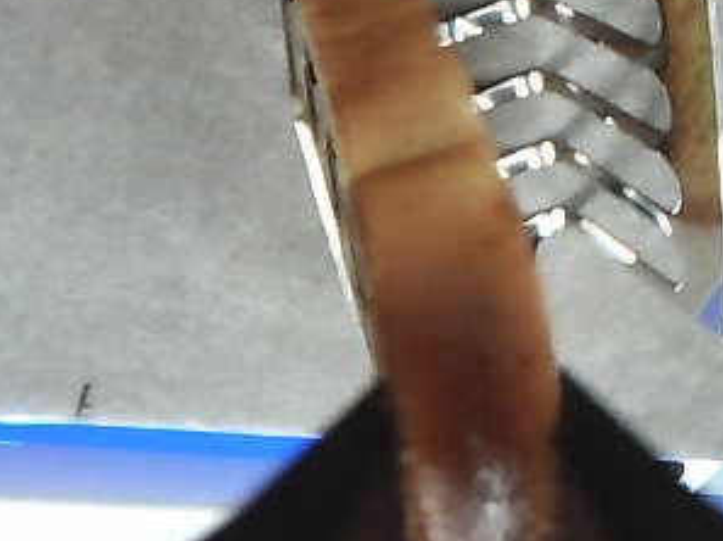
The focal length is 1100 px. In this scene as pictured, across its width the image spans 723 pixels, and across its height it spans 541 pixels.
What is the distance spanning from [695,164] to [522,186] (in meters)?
0.059

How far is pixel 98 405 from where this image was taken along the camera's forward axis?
0.856 ft

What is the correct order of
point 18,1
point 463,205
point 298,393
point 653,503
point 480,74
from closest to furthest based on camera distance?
1. point 653,503
2. point 463,205
3. point 18,1
4. point 480,74
5. point 298,393

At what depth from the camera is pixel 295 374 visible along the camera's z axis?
0.893 ft

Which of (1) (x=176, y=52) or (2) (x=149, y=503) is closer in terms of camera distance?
(1) (x=176, y=52)

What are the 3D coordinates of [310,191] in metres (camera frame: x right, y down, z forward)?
(-0.011, -0.018, 0.250)

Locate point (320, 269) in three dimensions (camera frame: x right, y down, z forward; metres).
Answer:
(-0.010, 0.000, 0.260)

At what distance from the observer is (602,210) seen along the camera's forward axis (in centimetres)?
27.4

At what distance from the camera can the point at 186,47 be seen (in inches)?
8.94

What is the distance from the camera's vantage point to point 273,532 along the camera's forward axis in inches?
3.71

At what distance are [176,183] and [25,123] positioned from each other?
3.2 cm

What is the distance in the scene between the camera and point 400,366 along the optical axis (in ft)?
0.367

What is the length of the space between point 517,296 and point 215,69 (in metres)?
0.134

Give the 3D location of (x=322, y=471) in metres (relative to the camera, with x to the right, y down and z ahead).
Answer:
(-0.003, 0.018, 0.105)

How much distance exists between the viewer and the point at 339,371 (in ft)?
0.903

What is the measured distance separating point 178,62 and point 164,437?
0.102 m

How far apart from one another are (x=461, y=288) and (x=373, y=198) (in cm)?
1.4

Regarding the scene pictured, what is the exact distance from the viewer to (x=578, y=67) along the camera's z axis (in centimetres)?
25.3

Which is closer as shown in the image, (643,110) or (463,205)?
(463,205)

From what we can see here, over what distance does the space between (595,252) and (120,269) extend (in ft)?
0.383

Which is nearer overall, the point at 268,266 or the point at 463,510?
the point at 463,510

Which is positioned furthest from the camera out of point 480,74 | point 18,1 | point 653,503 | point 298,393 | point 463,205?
point 298,393

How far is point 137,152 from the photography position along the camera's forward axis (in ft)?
0.771
